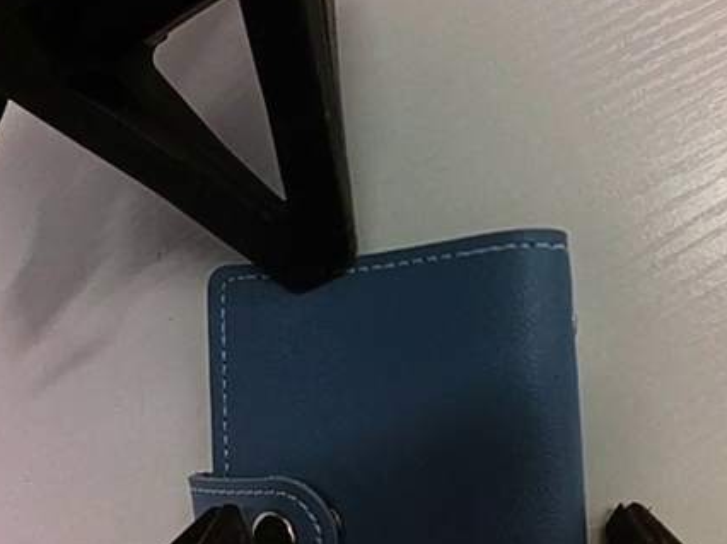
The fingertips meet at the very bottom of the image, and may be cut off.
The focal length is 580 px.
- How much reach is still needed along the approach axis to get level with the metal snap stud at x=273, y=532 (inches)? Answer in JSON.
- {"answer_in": 0.3}
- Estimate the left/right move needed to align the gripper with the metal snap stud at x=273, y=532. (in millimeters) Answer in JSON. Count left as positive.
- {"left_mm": 30}
